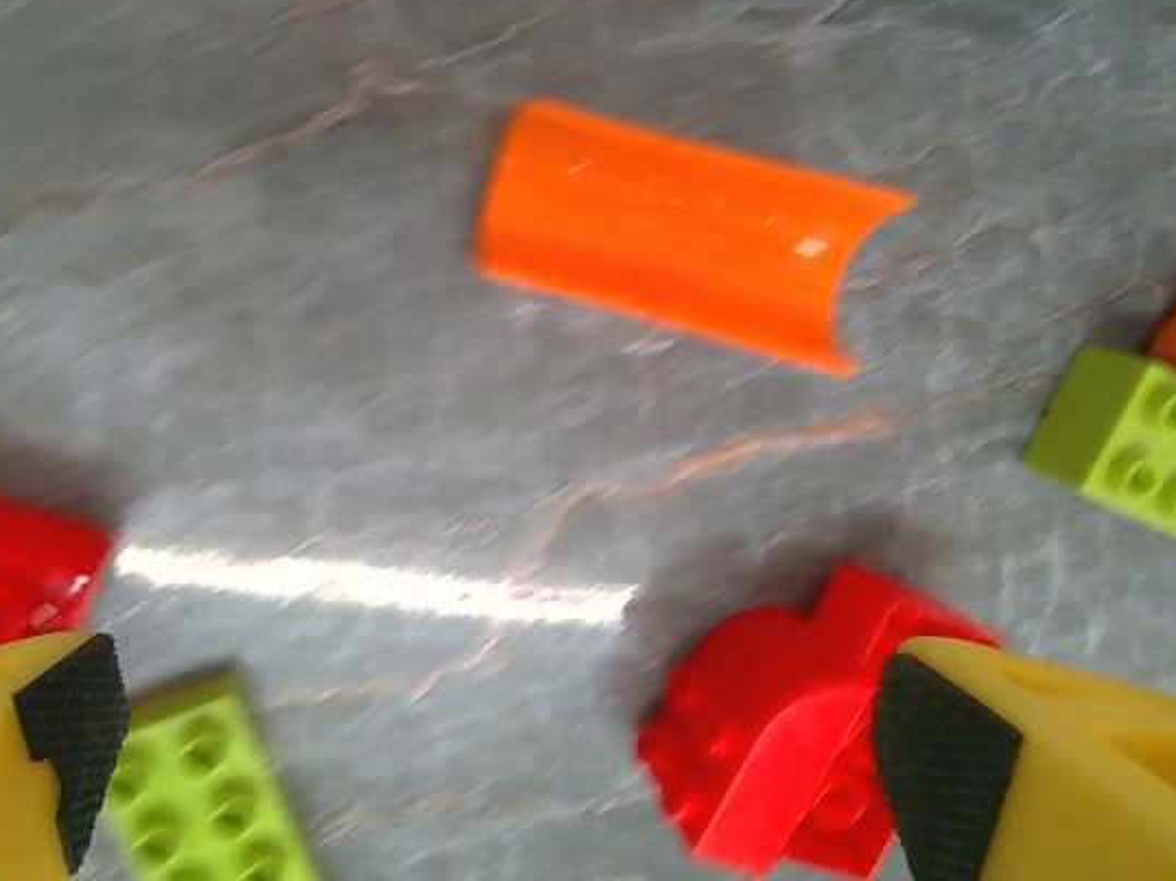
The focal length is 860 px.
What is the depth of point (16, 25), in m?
0.146
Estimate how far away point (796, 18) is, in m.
0.170
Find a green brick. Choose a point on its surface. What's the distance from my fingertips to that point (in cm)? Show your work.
Where the fingertips would meet: at (498, 676), depth ≈ 9.4 cm
Green brick: at (1118, 433), depth ≈ 18.3 cm
Forward = object depth - fingertip depth = 18.3 - 9.4 = 8.9 cm
Right of the fingertips ≈ 13.4 cm
Down from the fingertips ≈ -1.8 cm
Straight-line distance = √(forward² + right² + down²) = √(8.9² + 13.4² + (-1.8)²) = 16.2 cm
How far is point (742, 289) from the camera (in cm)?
15.4
